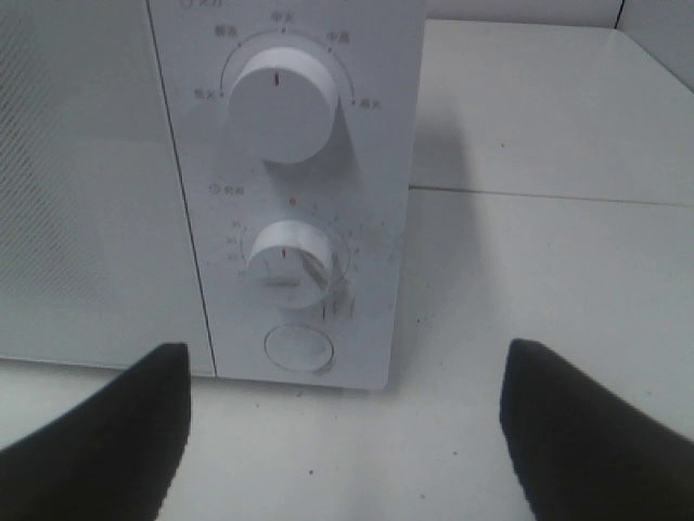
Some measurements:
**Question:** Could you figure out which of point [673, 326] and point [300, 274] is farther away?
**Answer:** point [673, 326]

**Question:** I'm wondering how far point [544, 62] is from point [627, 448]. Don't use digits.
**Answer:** eight hundred thirty-nine millimetres

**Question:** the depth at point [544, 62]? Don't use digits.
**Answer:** eight hundred eighteen millimetres

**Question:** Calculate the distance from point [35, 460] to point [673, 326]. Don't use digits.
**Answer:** four hundred millimetres

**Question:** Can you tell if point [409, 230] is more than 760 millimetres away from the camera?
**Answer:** no

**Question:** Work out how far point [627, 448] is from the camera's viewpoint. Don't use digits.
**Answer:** seventy-seven millimetres

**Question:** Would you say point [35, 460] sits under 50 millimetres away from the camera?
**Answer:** no

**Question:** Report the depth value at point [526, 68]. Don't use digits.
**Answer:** seven hundred ninety-one millimetres

